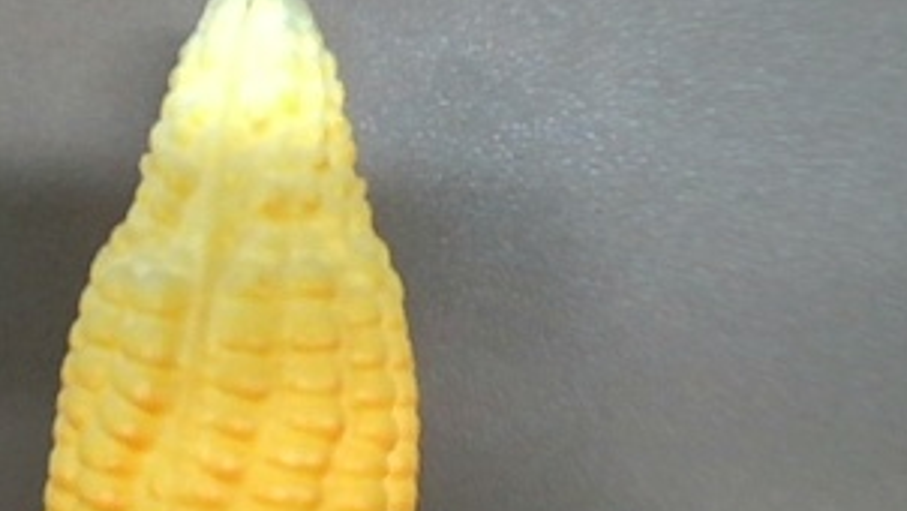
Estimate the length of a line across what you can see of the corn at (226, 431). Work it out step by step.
True span ≈ 3.9 cm
Opposite edges: (55, 431), (415, 431)
Span in the image = 415 - 55 = 360 px
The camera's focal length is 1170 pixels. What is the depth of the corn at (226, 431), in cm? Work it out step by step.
Depth = focal length * true span / span in the image = 1170 * 3.9 / 360 = 12.7 cm
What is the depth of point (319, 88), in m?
0.132
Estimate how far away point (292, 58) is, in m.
0.132
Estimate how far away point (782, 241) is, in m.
0.165
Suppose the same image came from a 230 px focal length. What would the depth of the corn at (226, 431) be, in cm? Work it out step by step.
Depth = focal length * true span / span in the image = 230 * 3.9 / 360 = 2.5 cm
